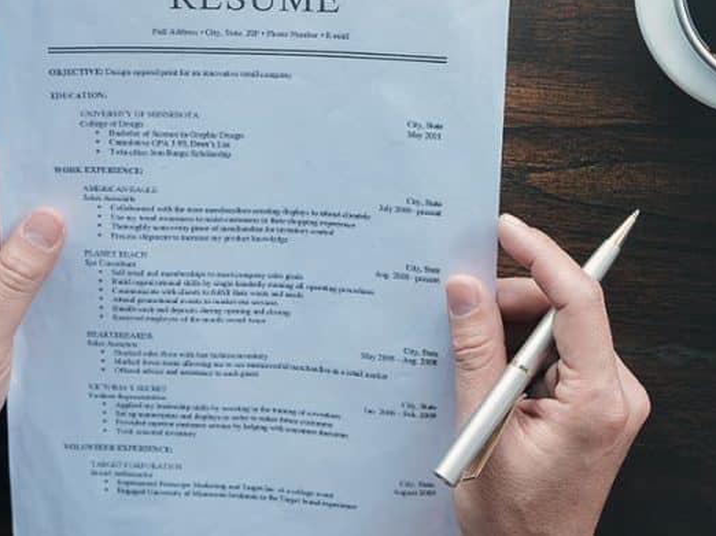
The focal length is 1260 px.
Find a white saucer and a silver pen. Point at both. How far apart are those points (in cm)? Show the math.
White saucer: at (672, 29), depth ≈ 53.7 cm
Silver pen: at (517, 379), depth ≈ 52.9 cm
Difference in the image plane ≈ 16.2 cm
Depth difference = 53.7 - 52.9 = 0.8 cm
Distance = √(difference in the image plane² + depth difference²) = √(16.2² + 0.8²) = 16.2 cm
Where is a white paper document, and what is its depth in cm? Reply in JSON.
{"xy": [242, 215], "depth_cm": 58.1}
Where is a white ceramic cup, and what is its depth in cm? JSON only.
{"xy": [698, 52], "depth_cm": 51.4}
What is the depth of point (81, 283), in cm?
58.9
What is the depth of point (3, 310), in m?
0.57
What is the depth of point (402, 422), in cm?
59.2
